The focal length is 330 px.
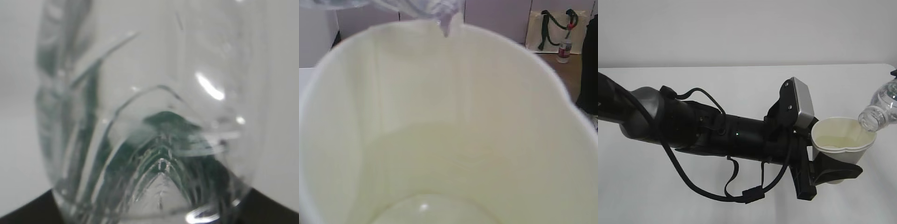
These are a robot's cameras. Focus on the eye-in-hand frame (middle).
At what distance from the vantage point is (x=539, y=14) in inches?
78.45

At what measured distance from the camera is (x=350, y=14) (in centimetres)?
192.8

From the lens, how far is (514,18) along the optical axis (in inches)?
80.38

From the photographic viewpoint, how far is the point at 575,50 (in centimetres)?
207.8

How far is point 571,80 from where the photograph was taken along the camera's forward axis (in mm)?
1824

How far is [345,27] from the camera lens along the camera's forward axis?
1.968 m

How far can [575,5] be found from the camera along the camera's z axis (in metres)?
2.037

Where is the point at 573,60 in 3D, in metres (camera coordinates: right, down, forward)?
(0.728, -0.303, 1.993)

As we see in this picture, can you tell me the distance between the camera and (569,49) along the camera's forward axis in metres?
1.973

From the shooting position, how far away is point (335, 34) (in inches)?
72.95

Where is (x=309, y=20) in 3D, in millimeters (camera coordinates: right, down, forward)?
(-618, -409, 1437)

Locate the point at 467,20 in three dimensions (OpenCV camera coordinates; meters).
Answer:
(0.115, -0.561, 2.023)
